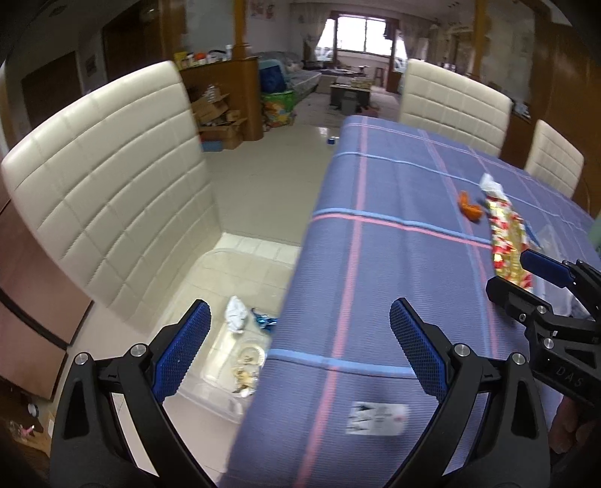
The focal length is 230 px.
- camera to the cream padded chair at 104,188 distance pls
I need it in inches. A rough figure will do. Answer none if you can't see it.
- About 11 inches
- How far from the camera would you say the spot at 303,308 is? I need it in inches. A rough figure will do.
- About 8 inches
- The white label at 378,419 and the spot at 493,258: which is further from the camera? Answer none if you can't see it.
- The spot at 493,258
